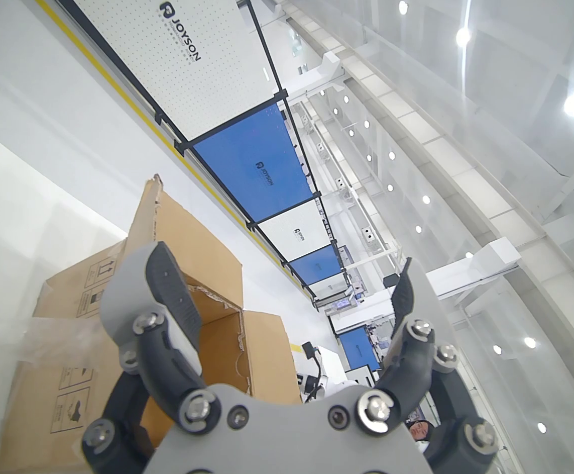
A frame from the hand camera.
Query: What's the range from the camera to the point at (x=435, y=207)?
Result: It's roughly 620 centimetres from the lens.
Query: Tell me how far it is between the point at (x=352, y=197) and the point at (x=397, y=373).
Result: roughly 804 centimetres
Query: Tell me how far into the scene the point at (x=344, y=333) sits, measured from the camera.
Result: The depth is 645 centimetres.
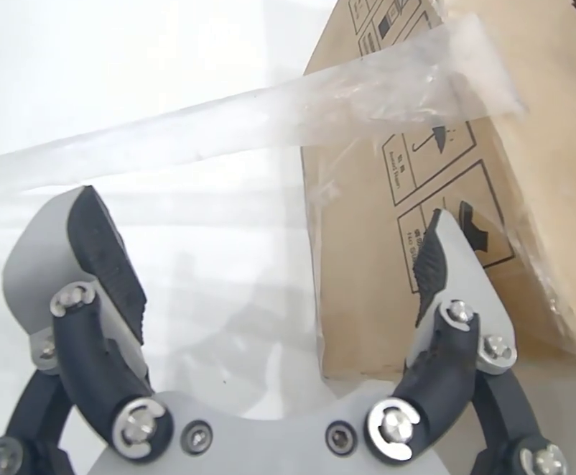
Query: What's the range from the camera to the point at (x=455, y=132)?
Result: It's roughly 12 centimetres from the lens.
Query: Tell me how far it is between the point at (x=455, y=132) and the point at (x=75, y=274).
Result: roughly 13 centimetres
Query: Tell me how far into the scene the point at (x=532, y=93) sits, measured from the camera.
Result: The depth is 12 centimetres.
